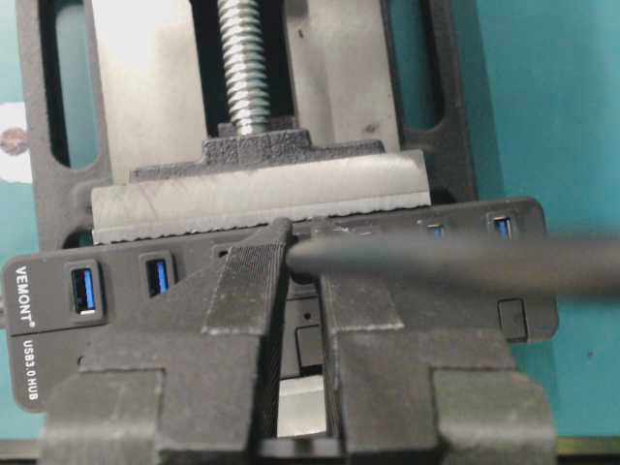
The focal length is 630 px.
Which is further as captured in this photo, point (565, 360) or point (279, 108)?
point (565, 360)

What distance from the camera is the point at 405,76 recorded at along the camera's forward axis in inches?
9.25

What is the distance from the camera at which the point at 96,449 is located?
0.078 metres

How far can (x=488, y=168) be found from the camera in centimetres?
24.3

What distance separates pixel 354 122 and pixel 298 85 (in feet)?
0.069

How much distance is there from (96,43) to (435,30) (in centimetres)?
11.5

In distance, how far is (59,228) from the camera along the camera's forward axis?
0.676 ft

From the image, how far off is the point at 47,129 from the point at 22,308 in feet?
0.212

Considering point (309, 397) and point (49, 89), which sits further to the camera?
point (49, 89)

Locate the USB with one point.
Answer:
(308, 259)

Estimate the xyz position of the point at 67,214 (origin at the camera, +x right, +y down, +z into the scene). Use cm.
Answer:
(-7.9, -0.8, 20.7)

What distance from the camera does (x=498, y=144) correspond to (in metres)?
0.243

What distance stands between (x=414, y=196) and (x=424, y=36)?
0.080 meters

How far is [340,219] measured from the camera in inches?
7.30

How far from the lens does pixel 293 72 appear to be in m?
0.199

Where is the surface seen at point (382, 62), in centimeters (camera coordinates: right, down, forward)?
(2.4, -5.6, 20.1)

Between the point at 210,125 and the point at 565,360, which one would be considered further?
the point at 565,360

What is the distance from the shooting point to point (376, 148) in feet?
0.602

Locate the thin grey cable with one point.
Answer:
(437,263)
